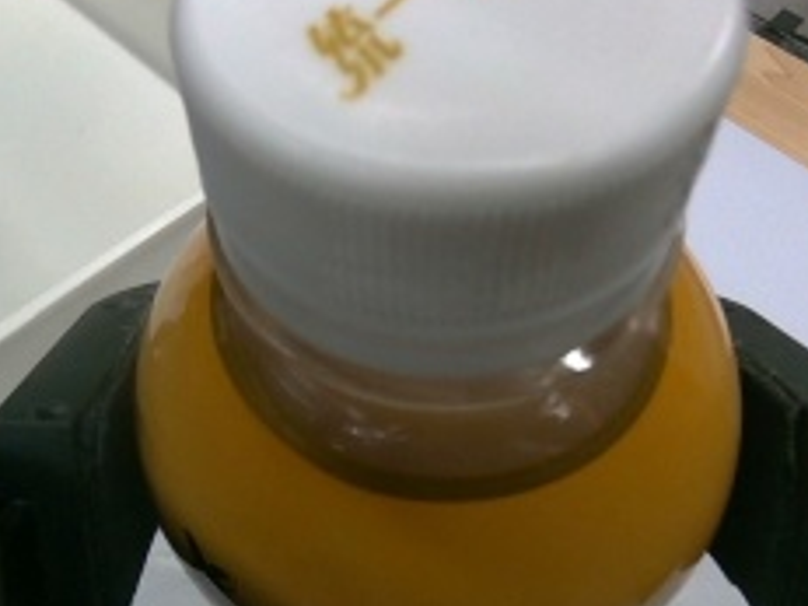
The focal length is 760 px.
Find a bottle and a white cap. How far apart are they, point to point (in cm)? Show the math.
Bottle: pixel (438, 411), depth ≈ 6.3 cm
White cap: pixel (459, 50), depth ≈ 4.8 cm
Difference in the image plane ≈ 2.5 cm
Depth difference = 6.3 - 4.8 = 1.5 cm
Total distance = √(difference in the image plane² + depth difference²) = √(2.5² + 1.5²) = 2.9 cm
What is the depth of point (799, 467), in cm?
7.7
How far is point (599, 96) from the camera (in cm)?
4.7
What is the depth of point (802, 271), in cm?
31.9
